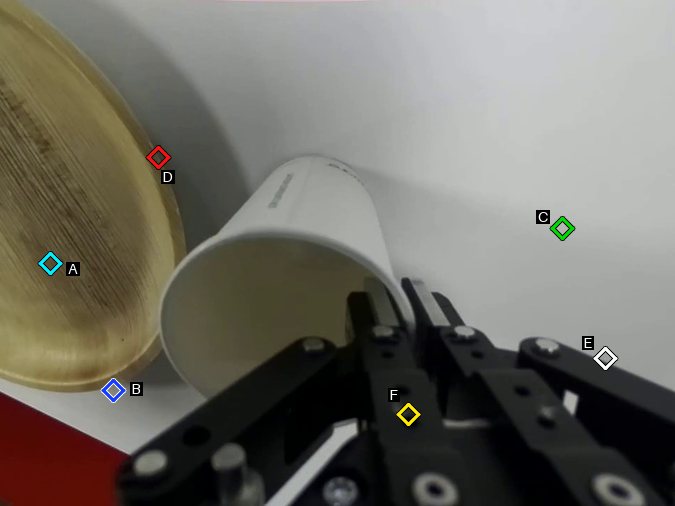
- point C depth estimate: 21.2 centimeters.
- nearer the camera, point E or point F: Point F.
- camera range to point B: 34.3 centimeters.
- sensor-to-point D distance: 22.6 centimeters.
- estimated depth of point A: 27.5 centimeters.
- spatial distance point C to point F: 15.4 centimeters.
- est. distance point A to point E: 30.6 centimeters.
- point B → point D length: 20.5 centimeters.
